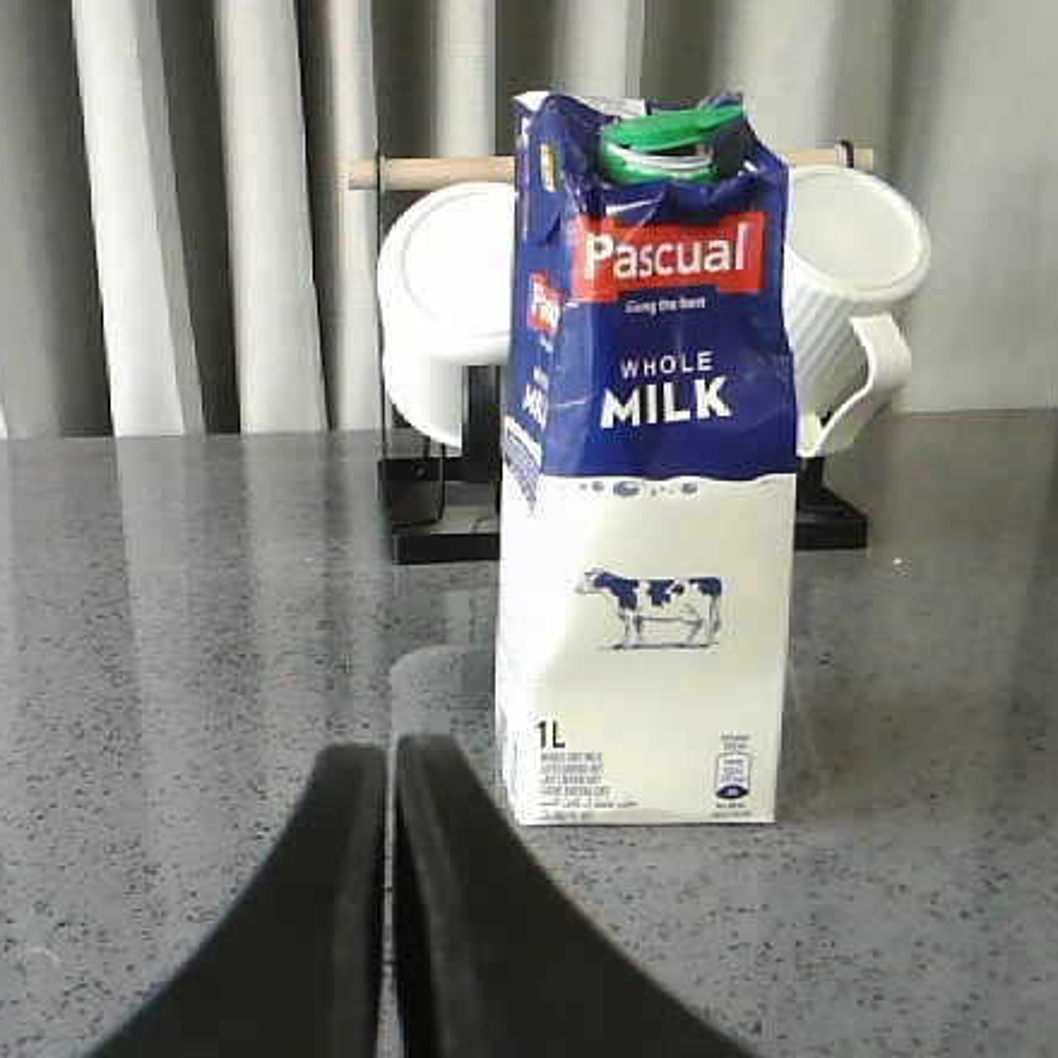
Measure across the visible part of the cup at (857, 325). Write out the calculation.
Actual size ≈ 11.0 cm
Opposite edges: (857, 171), (857, 434)
Size in pixels = 434 - 171 = 263 px
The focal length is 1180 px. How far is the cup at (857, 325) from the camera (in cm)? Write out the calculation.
Depth = focal length × actual size / size in pixels = 1180 × 11.0 / 263 = 49.4 cm
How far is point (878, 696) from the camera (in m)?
0.417
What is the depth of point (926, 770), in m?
0.372
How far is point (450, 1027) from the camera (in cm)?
7.1
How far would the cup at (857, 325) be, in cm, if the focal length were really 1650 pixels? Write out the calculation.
Depth = focal length × actual size / size in pixels = 1650 × 11.0 / 263 = 69.0 cm
